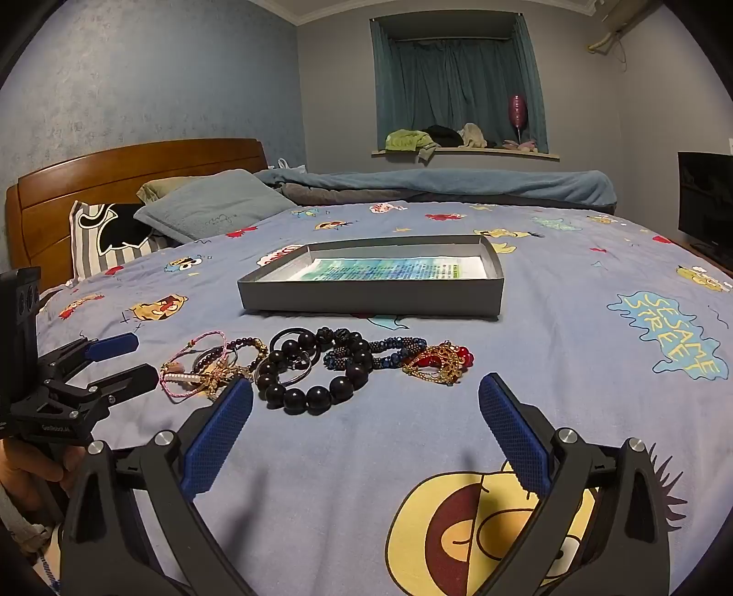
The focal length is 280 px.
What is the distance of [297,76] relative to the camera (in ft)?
6.605

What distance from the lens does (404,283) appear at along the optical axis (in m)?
0.250

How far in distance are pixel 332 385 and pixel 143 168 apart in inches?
58.03

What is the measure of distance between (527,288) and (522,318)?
0.243 feet

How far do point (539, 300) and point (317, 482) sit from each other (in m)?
0.259

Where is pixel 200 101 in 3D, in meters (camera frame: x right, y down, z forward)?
(-1.006, -1.233, 1.197)

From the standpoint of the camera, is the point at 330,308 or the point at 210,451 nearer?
the point at 210,451

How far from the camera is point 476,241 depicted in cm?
38.9

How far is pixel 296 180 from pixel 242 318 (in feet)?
4.169

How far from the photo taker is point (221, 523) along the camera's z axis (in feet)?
0.299

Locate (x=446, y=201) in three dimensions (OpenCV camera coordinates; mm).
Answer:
(368, -441, 1154)

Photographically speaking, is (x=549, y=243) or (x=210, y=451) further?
(x=549, y=243)

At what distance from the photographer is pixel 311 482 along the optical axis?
116 millimetres

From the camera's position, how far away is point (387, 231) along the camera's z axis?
671mm

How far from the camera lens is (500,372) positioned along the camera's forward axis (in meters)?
0.169

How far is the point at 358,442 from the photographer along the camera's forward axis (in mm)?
136
